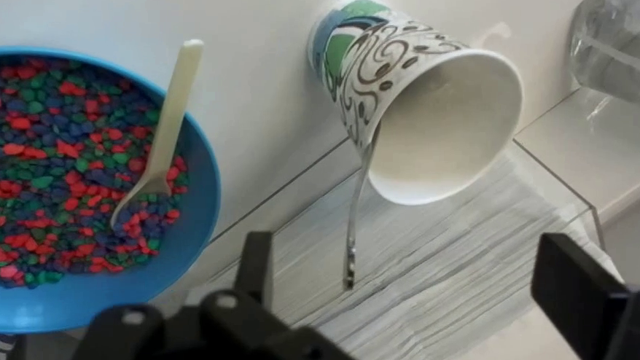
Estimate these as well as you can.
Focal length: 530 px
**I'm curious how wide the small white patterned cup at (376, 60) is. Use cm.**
11.2

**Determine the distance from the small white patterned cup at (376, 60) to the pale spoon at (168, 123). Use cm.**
10.4

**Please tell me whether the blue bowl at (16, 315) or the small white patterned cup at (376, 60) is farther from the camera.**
blue bowl

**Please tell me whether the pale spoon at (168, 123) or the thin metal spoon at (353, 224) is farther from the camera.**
thin metal spoon

